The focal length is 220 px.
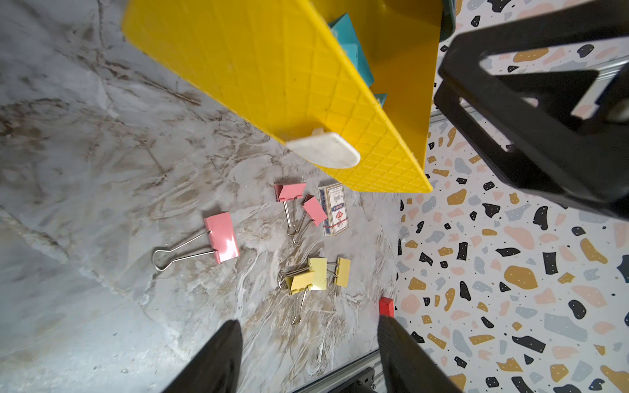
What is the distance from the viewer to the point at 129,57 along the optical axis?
199 mm

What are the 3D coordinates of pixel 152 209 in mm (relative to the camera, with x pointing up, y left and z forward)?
(-4, 150, 209)

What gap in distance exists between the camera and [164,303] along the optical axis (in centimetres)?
21.5

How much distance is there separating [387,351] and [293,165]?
30.0cm

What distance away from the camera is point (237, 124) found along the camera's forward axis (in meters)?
0.280

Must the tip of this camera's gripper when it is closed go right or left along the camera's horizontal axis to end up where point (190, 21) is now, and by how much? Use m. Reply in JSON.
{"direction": "left", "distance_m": 0.038}

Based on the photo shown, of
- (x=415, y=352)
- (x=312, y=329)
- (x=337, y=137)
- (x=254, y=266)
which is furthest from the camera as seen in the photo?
(x=312, y=329)

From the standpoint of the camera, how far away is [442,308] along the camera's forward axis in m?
0.668

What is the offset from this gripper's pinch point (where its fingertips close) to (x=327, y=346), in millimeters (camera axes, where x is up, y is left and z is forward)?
(-198, -30, 318)

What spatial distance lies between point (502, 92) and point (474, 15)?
600 mm

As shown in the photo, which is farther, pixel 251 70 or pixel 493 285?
pixel 493 285

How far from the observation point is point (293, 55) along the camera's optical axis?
74 mm

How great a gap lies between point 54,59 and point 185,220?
5.85 inches

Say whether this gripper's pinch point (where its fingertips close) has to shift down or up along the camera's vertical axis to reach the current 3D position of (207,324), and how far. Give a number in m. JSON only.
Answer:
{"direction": "down", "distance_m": 0.074}

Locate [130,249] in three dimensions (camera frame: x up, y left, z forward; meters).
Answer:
(-0.037, 0.160, 0.196)

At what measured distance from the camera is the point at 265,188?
31.2 cm

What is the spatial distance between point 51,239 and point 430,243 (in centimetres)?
82.0

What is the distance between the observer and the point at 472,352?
60.4 cm

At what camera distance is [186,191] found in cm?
23.3

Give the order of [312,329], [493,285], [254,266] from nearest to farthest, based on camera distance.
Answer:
[254,266] → [312,329] → [493,285]

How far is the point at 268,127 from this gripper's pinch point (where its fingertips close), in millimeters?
99

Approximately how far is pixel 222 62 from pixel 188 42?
12 millimetres

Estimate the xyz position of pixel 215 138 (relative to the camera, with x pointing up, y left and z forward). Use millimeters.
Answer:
(73, 111, 258)

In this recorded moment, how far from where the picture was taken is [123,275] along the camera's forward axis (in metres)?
0.192

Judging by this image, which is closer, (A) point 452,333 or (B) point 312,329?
(B) point 312,329

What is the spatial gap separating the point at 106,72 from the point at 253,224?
19.5cm

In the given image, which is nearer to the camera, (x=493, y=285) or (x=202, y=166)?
(x=202, y=166)
